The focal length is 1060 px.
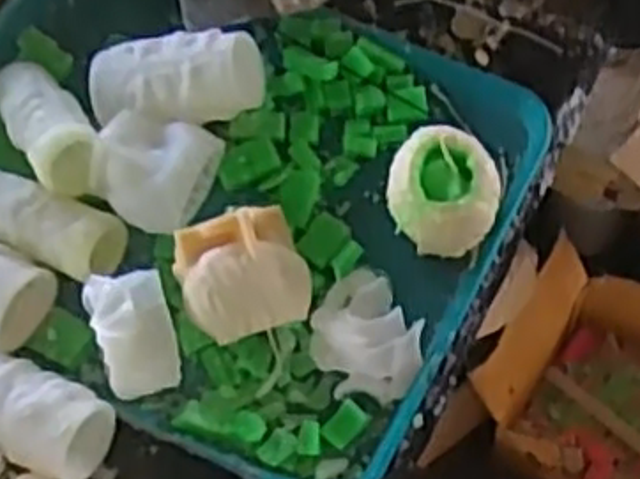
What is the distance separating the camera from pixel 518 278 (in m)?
1.12

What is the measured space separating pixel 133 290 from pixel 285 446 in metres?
0.14

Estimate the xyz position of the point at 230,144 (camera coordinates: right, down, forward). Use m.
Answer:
(-0.064, -0.069, 0.802)

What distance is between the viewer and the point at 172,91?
0.78m

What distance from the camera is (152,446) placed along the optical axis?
29.21 inches

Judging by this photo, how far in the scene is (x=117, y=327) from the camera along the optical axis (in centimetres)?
72.0

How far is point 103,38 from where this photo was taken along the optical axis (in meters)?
0.89

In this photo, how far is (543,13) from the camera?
0.83 m

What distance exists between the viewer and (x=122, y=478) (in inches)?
29.38

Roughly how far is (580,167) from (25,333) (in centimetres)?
65.8

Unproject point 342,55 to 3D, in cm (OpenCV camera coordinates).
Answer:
(1.8, -13.9, 82.8)

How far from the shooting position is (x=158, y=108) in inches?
31.12

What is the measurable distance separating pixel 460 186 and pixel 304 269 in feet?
0.39

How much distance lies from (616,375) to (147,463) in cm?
80.4

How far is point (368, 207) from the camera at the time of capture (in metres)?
0.79

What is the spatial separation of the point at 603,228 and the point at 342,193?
2.239ft

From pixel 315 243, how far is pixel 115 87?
0.18 meters

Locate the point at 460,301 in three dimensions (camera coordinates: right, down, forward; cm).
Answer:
(9.9, 4.4, 74.7)
